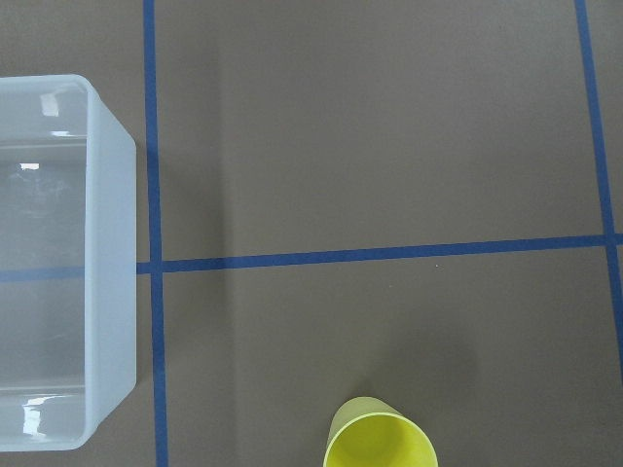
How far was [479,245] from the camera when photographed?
1.303 ft

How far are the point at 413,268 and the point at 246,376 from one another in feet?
0.557

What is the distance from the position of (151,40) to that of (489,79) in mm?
306

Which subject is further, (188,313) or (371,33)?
(371,33)

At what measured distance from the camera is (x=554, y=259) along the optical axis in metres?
0.398

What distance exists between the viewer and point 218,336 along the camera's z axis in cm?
38.5

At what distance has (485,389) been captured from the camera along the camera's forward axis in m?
0.387

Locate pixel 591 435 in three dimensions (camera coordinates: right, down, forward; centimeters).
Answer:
(23.9, 17.1, 38.5)

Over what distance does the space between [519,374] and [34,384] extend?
41.0cm

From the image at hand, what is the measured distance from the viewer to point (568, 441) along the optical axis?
384 mm

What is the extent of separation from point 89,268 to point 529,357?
1.164 ft

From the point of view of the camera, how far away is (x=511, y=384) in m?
0.387

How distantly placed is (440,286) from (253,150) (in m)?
0.202

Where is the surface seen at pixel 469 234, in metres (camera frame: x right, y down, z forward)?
(0.138, -0.001, 0.398)

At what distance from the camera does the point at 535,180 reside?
40.3 centimetres

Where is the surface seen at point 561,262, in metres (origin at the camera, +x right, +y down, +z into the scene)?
(0.219, 0.023, 0.398)

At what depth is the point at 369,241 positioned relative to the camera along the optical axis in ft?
1.296

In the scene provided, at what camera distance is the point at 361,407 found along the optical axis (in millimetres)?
339

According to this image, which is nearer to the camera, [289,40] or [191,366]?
[191,366]

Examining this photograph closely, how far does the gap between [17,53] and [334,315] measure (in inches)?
14.39
